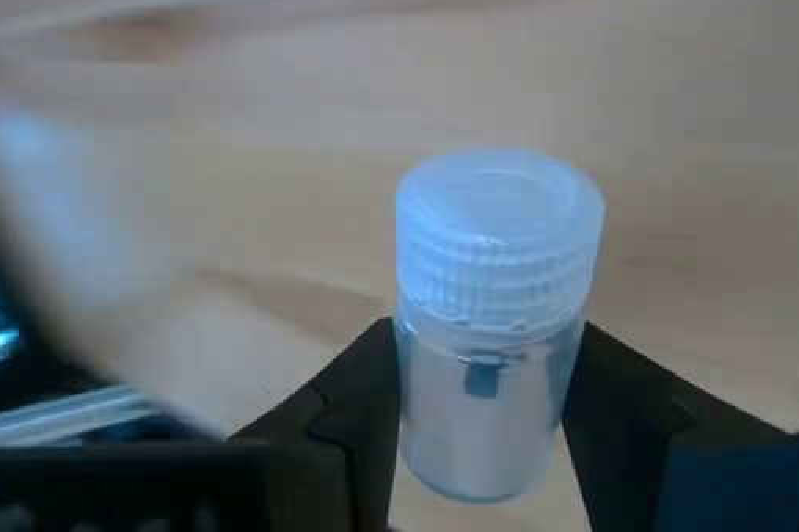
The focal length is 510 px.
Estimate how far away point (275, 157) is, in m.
0.161
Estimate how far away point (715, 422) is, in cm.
6.2
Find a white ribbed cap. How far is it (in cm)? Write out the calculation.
Pixel: (498, 236)
Edge pixels: (395, 235), (598, 246)
Apparent span = √((598 − 395)² + (246 − 235)²) = 203 px
Actual span ≈ 3.1 cm
Depth = focal length × actual span / apparent span = 510 × 3.1 / 203 = 7.8 cm
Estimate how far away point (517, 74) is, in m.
0.108
